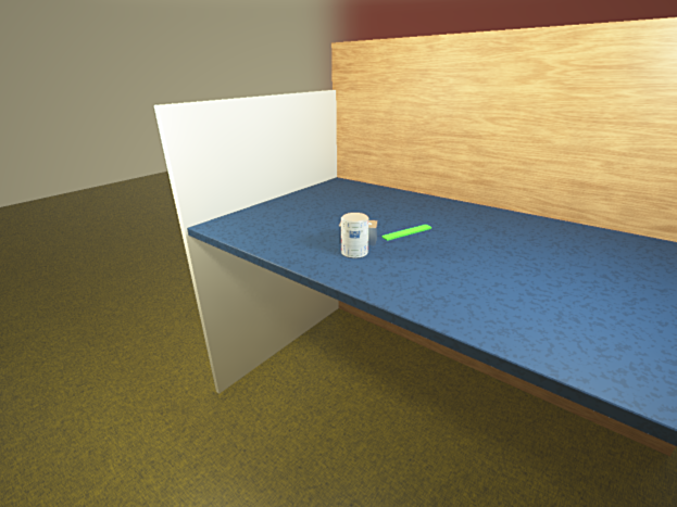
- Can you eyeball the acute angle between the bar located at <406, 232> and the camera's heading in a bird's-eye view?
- about 60 deg
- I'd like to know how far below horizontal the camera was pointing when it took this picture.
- about 26 deg
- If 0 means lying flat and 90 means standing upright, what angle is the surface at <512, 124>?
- about 90 deg
